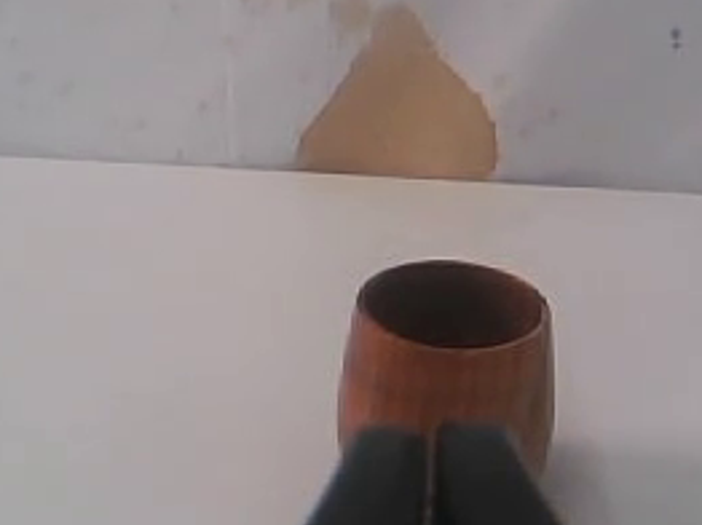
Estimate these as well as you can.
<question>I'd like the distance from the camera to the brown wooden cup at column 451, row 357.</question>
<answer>42.0 cm</answer>
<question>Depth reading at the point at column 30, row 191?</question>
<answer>72.2 cm</answer>
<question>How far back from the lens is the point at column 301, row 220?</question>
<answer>70.2 cm</answer>
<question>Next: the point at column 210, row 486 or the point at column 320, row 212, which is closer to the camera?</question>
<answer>the point at column 210, row 486</answer>
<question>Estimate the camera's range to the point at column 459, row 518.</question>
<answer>9.9 cm</answer>
